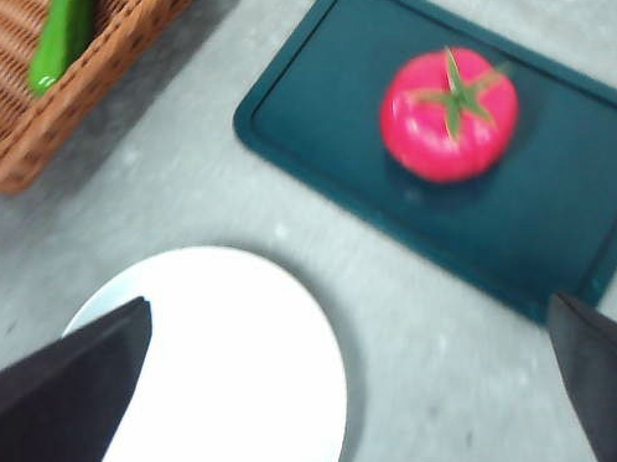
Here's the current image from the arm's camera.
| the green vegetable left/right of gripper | Left. |
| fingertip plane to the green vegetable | 11.8 inches. |
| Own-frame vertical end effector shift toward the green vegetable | Up. |
